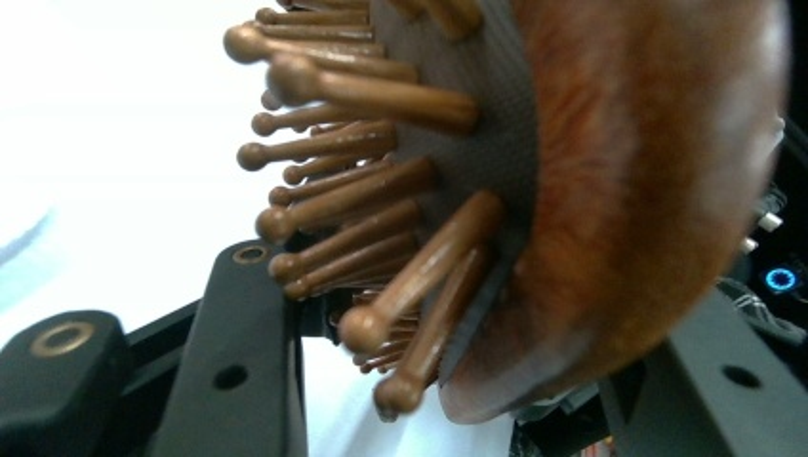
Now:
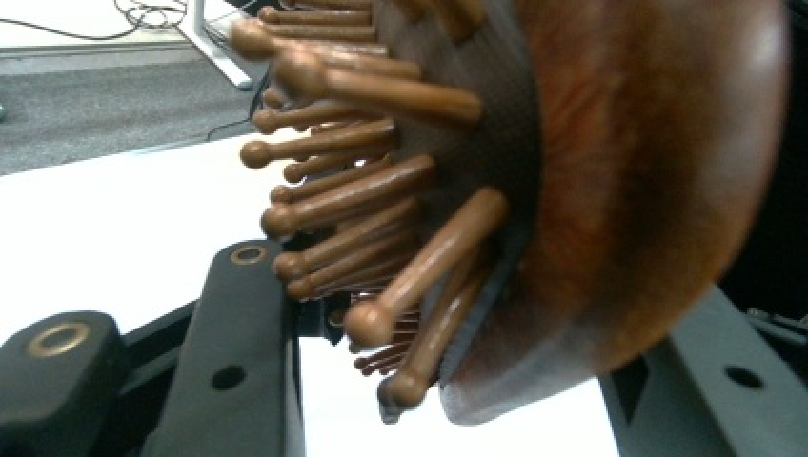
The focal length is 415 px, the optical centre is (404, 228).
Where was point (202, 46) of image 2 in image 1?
out of view
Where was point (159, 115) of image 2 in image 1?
out of view
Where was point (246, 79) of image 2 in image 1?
out of view
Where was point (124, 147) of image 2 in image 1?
out of view
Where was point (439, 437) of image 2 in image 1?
hidden
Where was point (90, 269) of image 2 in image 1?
out of view
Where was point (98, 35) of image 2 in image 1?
out of view
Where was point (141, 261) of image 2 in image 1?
out of view
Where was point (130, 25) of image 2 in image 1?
out of view
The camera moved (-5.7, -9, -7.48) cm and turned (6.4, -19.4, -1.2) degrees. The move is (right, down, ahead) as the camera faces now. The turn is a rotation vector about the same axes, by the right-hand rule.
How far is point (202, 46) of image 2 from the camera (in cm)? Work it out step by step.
Match in image 1: out of view, so can't triangulate
Estimated depth ≈ 156.7 cm
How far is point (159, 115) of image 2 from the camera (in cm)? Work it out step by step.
Match in image 1: out of view, so can't triangulate
Estimated depth ≈ 128.7 cm
